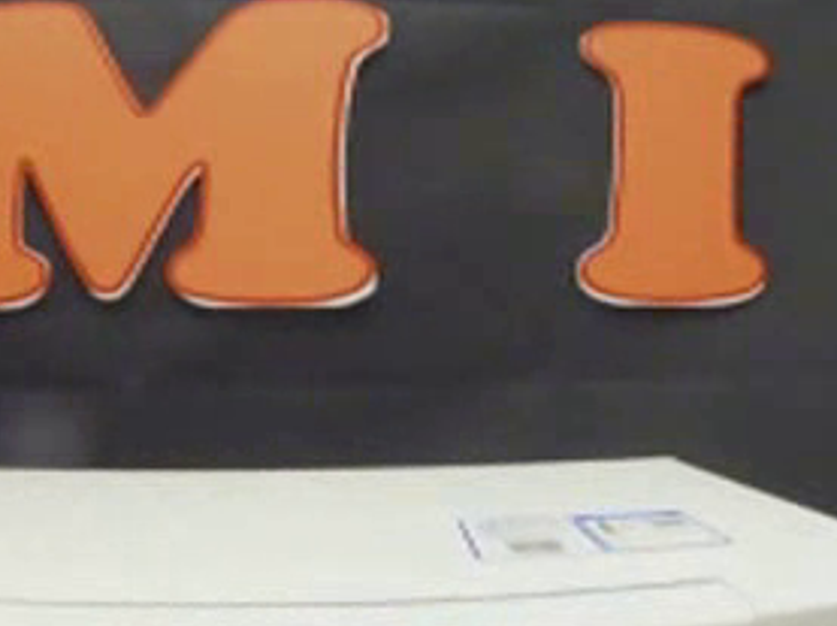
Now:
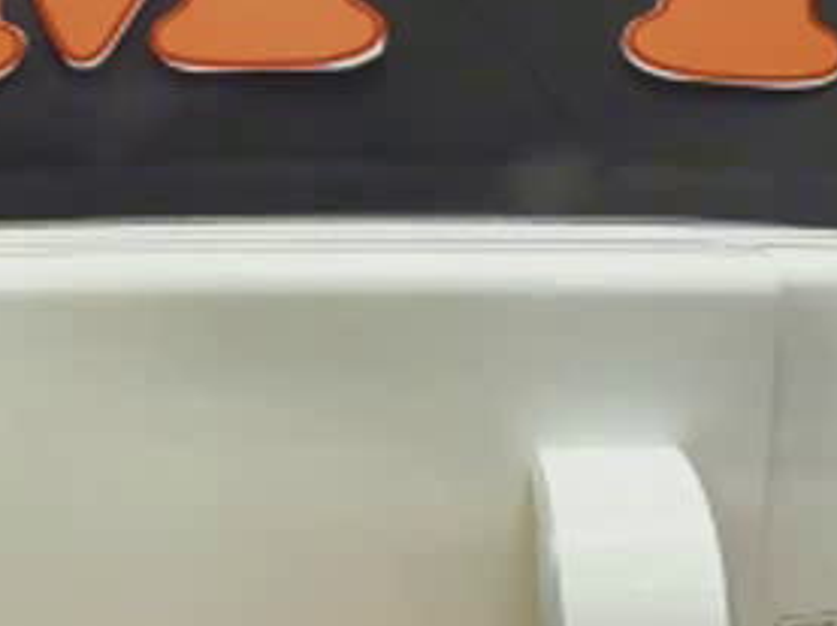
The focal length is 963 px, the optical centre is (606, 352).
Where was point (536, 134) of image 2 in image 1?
[506, 359]
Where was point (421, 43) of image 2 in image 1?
[405, 279]
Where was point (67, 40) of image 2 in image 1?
[90, 271]
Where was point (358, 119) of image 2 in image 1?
[352, 347]
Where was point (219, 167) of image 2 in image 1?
[231, 385]
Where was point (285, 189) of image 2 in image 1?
[291, 404]
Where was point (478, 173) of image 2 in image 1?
[458, 387]
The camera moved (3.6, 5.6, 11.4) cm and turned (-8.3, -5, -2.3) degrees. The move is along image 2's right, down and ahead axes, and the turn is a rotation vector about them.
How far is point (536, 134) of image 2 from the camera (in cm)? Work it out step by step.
Same point in image 1: (506, 359)
Lens distortion: too large to triangulate
Depth: about 63.9 cm
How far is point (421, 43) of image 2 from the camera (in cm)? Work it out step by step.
Same point in image 1: (405, 279)
Lens distortion: too large to triangulate
Depth: about 61.2 cm
